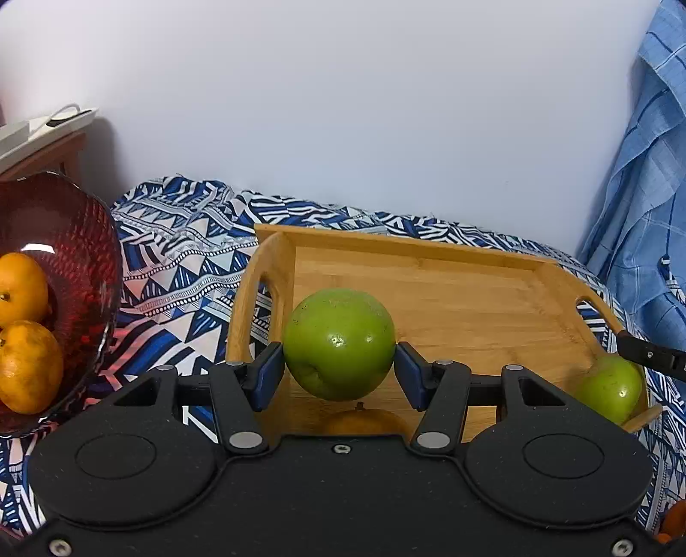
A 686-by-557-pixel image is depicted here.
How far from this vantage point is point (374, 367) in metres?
0.129

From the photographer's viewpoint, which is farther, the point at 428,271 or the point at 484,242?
the point at 484,242

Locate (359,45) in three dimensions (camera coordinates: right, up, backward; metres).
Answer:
(0.024, 0.302, -0.351)

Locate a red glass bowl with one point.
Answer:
[86,239]

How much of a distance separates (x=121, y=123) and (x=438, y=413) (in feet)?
1.816

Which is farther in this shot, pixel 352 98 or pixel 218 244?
pixel 352 98

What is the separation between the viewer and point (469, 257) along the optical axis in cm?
33.2

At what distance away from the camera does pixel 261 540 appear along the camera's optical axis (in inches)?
1.37

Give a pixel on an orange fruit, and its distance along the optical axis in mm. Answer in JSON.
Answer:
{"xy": [365, 421], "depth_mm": 121}

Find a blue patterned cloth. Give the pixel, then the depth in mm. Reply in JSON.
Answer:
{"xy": [180, 239], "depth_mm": 302}

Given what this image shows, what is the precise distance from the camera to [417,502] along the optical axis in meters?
0.043

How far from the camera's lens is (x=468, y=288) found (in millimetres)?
296

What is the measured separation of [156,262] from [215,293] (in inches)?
3.44

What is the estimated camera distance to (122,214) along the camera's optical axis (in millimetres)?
360

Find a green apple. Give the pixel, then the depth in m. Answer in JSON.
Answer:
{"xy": [338, 342], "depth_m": 0.126}

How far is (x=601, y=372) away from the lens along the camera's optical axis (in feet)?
0.535

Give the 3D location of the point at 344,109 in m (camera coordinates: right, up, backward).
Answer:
(0.005, 0.226, -0.407)

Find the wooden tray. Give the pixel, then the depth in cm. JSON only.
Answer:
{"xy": [428, 274], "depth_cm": 30.5}

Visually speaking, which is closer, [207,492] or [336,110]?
[207,492]

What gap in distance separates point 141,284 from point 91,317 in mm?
80

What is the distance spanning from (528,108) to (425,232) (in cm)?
28.1

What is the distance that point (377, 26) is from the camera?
0.335 meters
